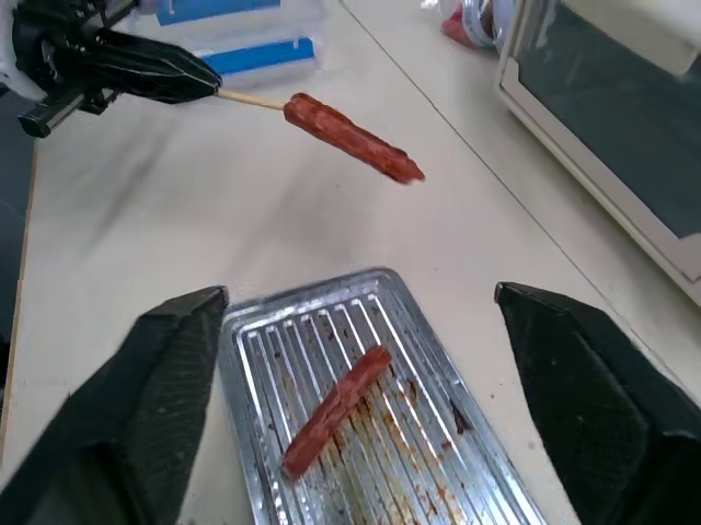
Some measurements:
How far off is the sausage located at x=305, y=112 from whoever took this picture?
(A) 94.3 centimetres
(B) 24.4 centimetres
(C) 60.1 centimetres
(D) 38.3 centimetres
B

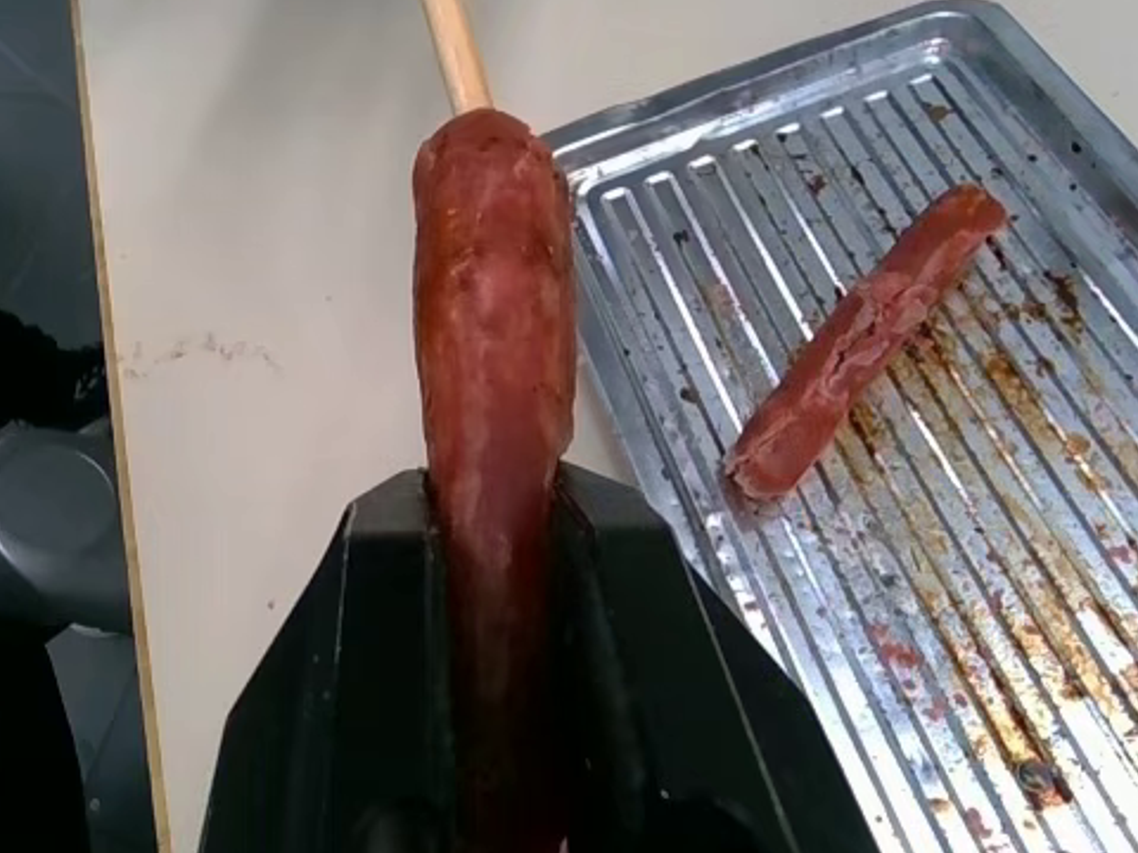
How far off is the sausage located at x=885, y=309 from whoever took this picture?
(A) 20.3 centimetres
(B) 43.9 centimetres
A

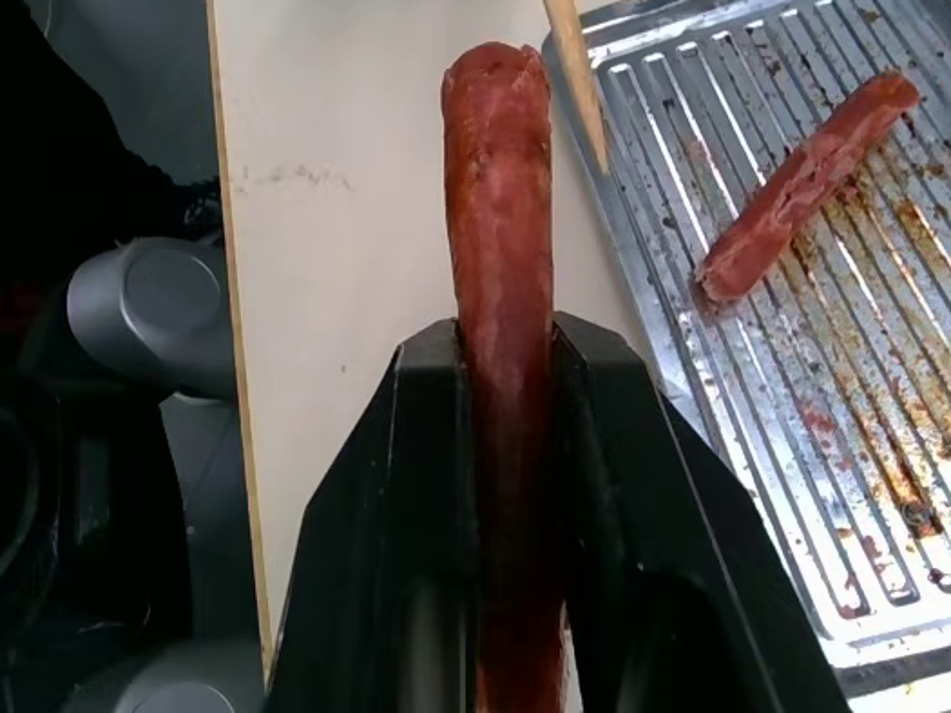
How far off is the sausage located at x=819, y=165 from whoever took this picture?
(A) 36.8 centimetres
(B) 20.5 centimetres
B

